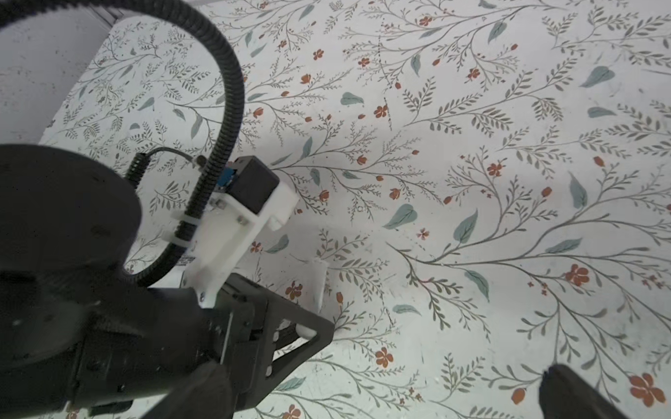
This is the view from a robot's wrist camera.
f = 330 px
Out of point 284,186 and point 417,23, which is closer in? Reply in plain English.
=> Point 284,186 is closest.
between point 423,40 and point 95,205 which is further from camera
Reply in plain English.
=> Looks like point 423,40.
Range to point 222,252 in mm? Reply in plain English.
=> About 223 mm from the camera.
How far back from the lens is point 254,18 in mm? Reply in plain English.
=> I'd say 541 mm.
